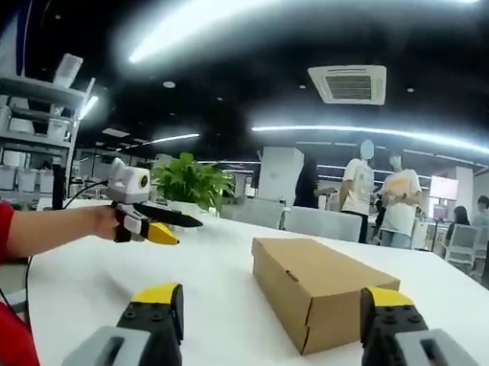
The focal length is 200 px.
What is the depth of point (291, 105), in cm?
310.0
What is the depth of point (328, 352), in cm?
19.5
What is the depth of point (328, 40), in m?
1.549
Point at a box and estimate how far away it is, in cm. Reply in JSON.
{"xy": [312, 284], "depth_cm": 21.9}
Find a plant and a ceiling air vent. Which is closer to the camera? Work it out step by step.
Plant: pixel (184, 180), depth ~ 72.2 cm
Ceiling air vent: pixel (339, 84), depth ~ 208.7 cm
Compare the depths: 72.2 < 208.7
Closer to the camera: plant
